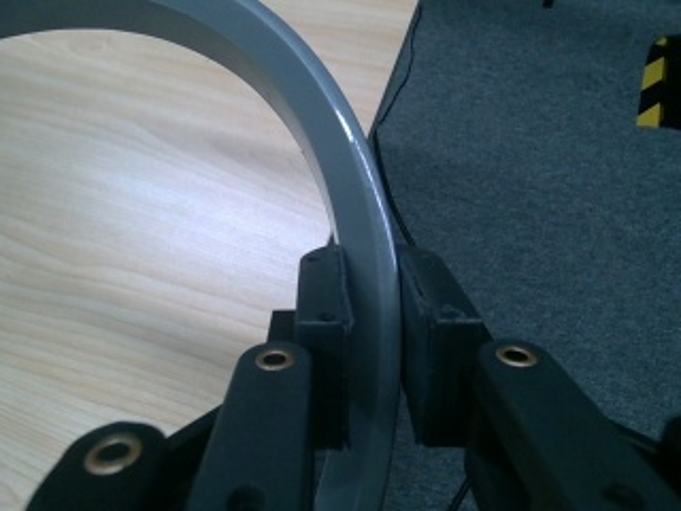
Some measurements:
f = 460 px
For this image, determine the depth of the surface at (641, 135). 1129 mm
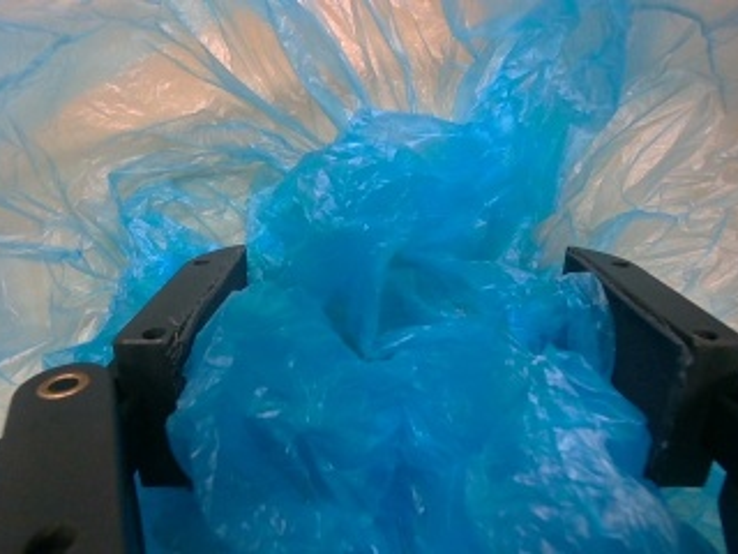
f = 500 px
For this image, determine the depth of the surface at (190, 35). 163 mm
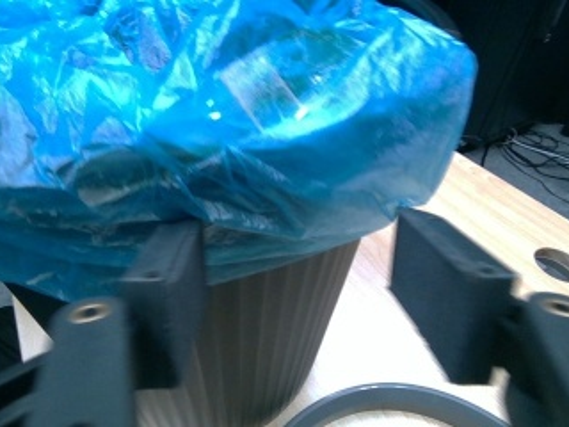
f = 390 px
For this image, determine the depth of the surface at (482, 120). 1654 mm
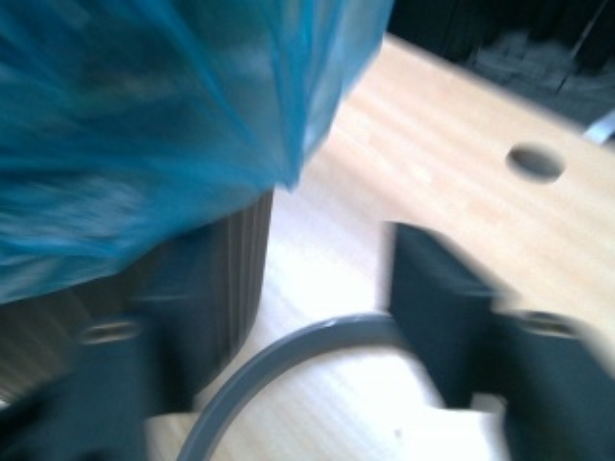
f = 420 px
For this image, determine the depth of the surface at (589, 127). 1621 mm
